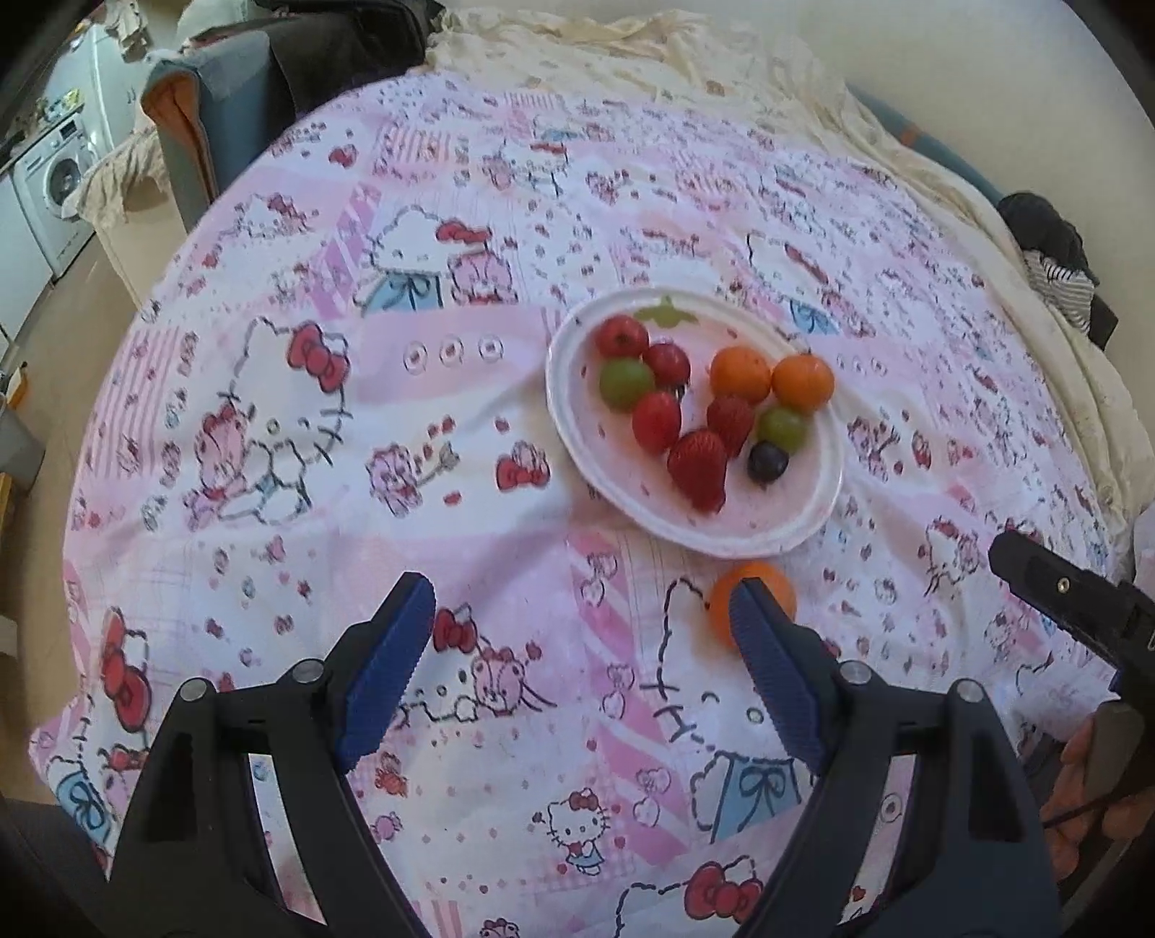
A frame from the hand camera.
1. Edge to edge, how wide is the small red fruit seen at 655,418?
0.03 m
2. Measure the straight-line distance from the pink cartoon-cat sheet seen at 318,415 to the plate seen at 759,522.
0.25 m
